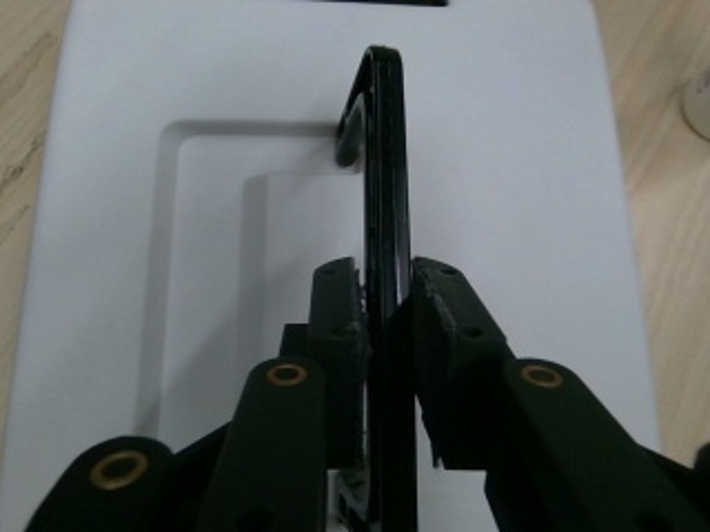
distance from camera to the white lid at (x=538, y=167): 0.15 metres.
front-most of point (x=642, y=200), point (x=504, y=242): Point (x=504, y=242).
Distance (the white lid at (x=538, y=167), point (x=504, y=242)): 0.03 metres.
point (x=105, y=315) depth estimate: 0.13 metres.
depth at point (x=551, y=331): 0.14 metres.
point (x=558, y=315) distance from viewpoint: 0.14 metres.
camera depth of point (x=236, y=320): 0.13 metres.
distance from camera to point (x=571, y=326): 0.14 metres.
